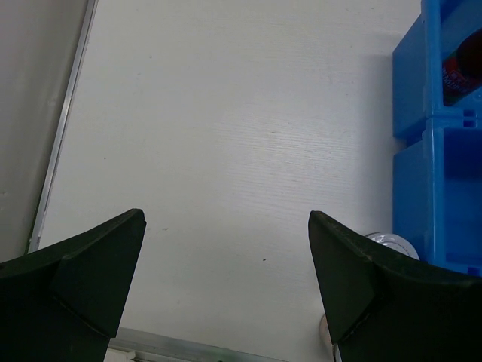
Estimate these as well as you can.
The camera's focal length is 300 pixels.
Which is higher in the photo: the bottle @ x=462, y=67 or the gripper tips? The bottle @ x=462, y=67.
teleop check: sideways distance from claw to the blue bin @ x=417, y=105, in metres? Right: 0.210 m.
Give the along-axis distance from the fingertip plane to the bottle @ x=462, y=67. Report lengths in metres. 0.222 m.
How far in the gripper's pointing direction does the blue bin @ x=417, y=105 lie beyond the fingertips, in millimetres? 198 mm.
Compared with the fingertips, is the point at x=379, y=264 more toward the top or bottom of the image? Bottom.
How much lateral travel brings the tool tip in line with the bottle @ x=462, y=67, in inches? Right: 10.0 in.
